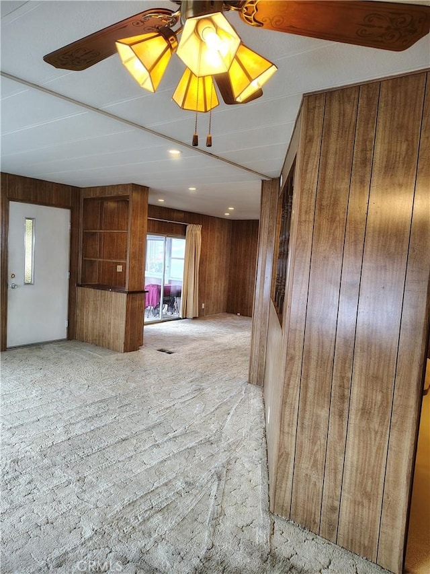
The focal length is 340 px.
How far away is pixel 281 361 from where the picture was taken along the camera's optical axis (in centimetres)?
215

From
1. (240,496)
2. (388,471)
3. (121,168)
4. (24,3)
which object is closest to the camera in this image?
(24,3)

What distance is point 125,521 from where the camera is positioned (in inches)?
74.4

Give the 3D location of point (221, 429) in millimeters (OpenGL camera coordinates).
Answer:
(56, -1254, -2979)

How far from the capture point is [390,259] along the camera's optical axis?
5.45 feet

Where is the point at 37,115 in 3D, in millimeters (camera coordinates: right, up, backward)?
(-1307, 1260, -2488)

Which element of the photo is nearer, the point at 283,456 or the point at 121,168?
the point at 283,456

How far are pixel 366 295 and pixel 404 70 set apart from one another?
1085 millimetres

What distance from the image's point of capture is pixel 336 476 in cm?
183

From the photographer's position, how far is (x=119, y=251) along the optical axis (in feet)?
19.9

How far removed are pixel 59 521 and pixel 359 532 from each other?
1.62m

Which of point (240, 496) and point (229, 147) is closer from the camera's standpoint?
point (240, 496)

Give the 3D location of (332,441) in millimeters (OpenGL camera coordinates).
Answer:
(641, -836, -1838)

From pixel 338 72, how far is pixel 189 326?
618cm

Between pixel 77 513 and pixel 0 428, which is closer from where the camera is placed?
pixel 77 513

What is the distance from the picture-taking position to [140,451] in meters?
2.57

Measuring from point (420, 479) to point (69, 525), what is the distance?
2.39m

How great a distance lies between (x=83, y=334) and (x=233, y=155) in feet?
12.8

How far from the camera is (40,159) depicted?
3.81 m

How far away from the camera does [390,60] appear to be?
1.54m

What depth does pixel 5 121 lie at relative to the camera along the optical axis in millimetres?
2639

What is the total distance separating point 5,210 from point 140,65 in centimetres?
437

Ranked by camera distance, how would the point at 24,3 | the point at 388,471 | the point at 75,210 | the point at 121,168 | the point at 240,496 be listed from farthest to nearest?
the point at 75,210, the point at 121,168, the point at 240,496, the point at 388,471, the point at 24,3
